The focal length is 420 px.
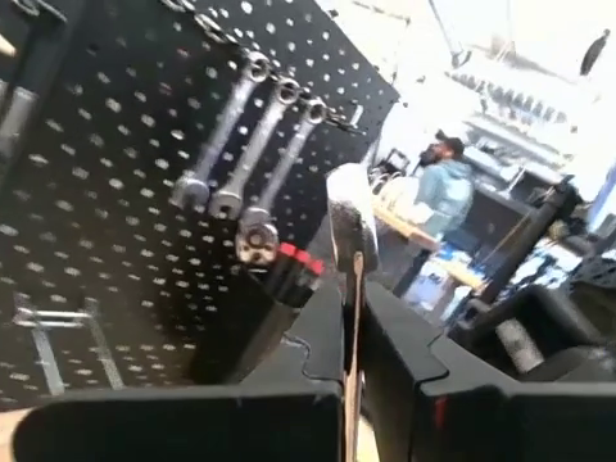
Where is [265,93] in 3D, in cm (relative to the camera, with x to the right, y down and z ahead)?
(-3.4, -10.9, 33.0)

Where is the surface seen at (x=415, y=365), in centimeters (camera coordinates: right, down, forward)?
(1.7, 2.1, 6.4)

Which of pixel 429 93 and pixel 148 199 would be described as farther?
pixel 429 93

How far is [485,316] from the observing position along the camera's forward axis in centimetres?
23.5

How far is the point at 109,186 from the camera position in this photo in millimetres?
296

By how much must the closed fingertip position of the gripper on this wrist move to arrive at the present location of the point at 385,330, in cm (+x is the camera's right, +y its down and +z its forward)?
(0.3, -0.1, -3.1)

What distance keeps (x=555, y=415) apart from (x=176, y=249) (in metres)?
0.357

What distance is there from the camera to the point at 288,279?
0.402 meters

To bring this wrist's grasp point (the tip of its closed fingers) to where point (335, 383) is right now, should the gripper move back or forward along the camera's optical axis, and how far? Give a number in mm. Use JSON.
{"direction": "back", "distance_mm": 50}

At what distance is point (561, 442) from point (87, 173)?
0.999 feet

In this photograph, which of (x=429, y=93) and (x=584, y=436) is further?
(x=429, y=93)

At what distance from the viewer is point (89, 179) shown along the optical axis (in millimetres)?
284

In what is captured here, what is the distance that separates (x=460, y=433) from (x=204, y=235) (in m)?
0.350

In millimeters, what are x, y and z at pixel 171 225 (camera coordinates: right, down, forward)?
(-114, -5, 349)

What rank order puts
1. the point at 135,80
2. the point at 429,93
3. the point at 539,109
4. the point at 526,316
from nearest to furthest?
the point at 526,316
the point at 135,80
the point at 539,109
the point at 429,93

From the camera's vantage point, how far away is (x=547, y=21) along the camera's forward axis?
337.4 cm

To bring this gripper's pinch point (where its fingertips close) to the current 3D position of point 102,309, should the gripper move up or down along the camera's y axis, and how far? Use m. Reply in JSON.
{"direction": "down", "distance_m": 0.046}

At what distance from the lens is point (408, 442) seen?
2.43 inches

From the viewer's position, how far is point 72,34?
0.237m

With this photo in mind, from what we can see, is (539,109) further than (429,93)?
No

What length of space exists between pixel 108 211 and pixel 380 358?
0.281m

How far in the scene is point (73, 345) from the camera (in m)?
0.344

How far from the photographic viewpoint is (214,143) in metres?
0.331

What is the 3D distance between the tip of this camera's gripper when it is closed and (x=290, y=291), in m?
0.294

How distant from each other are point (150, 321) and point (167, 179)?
0.480 feet

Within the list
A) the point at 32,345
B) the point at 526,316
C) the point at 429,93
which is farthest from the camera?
the point at 429,93

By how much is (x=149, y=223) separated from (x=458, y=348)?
1.003ft
